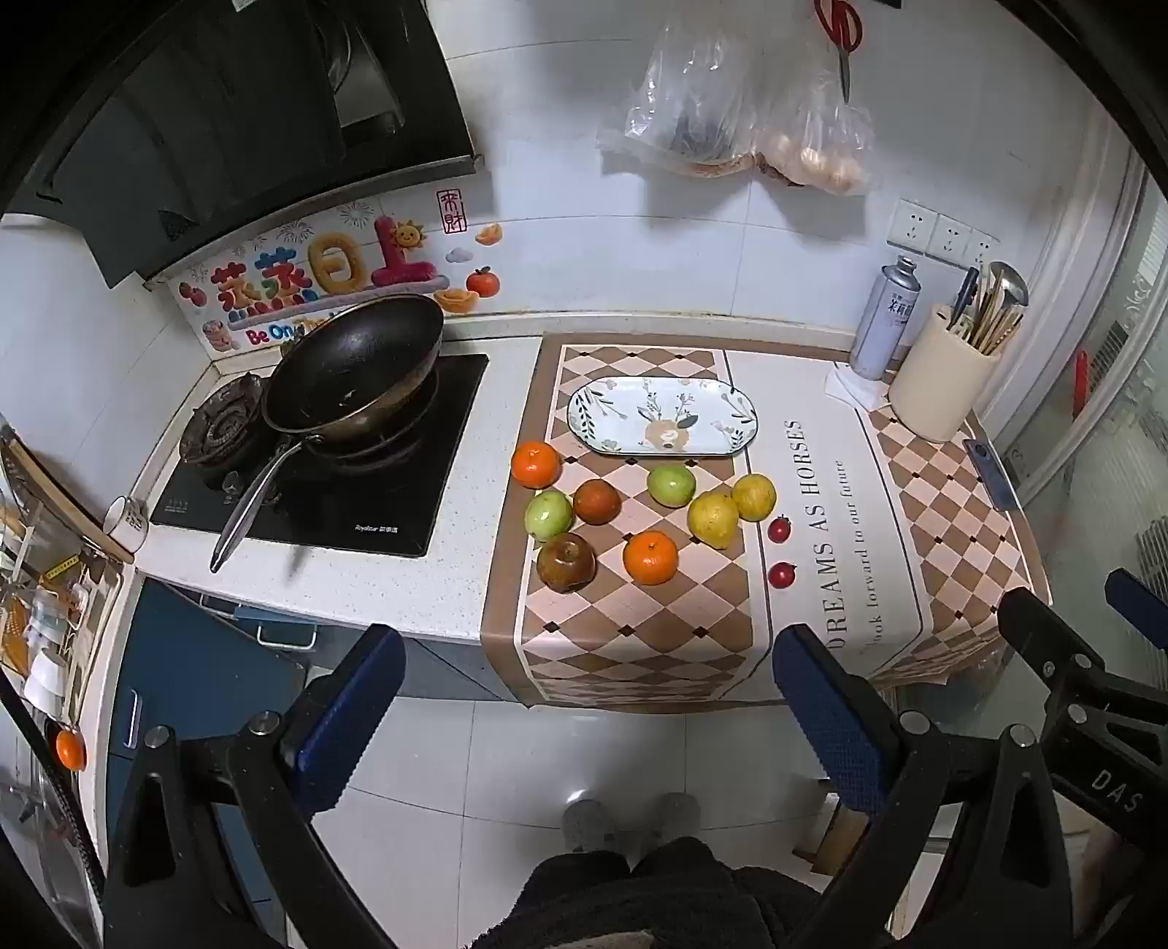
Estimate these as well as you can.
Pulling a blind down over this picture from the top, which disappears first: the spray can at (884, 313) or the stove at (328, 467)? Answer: the spray can
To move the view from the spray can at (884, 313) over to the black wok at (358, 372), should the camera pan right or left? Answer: left
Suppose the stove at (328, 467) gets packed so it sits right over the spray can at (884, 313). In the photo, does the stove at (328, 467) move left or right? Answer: right
